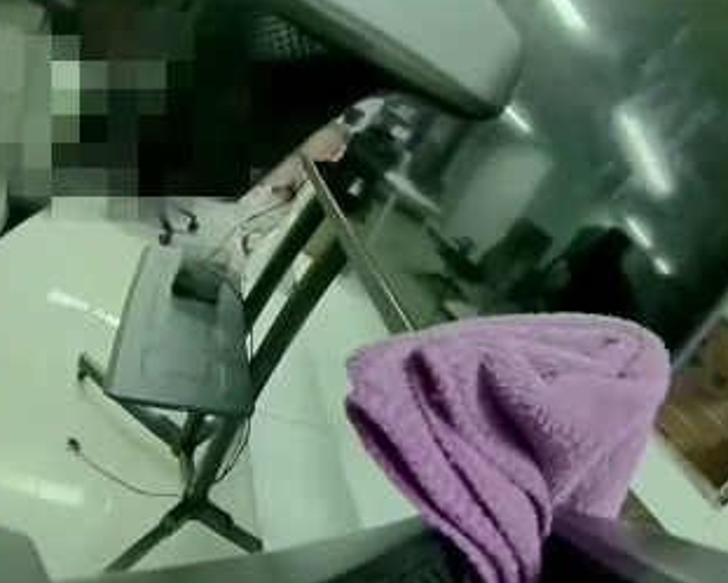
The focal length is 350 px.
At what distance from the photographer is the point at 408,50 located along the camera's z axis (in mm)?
82

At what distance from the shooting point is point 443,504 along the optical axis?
72 mm

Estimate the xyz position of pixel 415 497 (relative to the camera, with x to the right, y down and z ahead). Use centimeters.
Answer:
(0.9, 4.8, 7.5)

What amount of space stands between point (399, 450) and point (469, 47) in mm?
105

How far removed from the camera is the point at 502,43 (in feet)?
0.291

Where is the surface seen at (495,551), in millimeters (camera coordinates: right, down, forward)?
(27, 63, 67)

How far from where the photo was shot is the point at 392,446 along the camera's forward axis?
0.077 m

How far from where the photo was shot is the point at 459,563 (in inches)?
2.80

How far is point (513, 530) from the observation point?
0.222 feet

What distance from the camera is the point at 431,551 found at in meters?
0.068

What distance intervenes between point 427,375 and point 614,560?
6.2 cm

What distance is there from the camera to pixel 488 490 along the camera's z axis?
0.238 feet

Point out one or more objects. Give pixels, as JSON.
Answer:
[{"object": "rounded wad", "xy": [511, 417]}]
